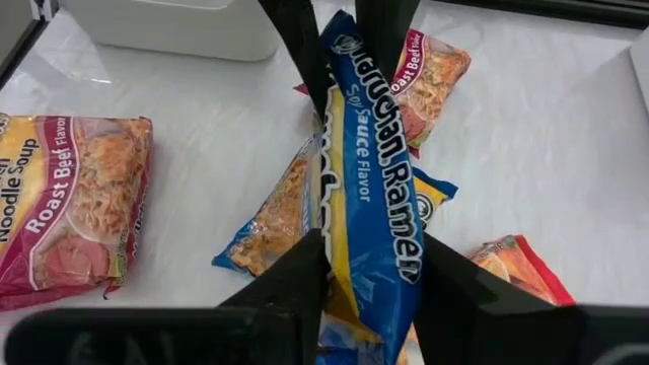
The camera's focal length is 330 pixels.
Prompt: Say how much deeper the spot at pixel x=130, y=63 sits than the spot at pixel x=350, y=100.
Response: 0.190 meters

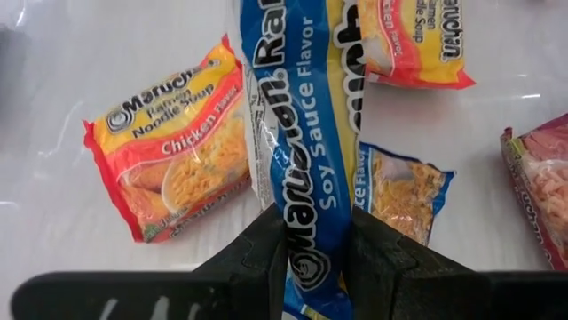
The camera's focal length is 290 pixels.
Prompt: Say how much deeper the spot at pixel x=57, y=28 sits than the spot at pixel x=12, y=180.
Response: 0.055 meters

